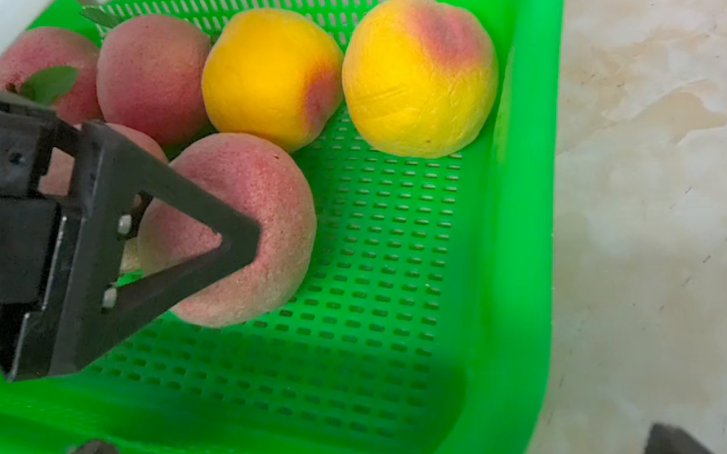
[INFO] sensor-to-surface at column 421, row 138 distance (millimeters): 268
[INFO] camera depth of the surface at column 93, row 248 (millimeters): 165
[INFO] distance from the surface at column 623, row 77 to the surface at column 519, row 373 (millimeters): 212
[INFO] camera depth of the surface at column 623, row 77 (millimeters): 299
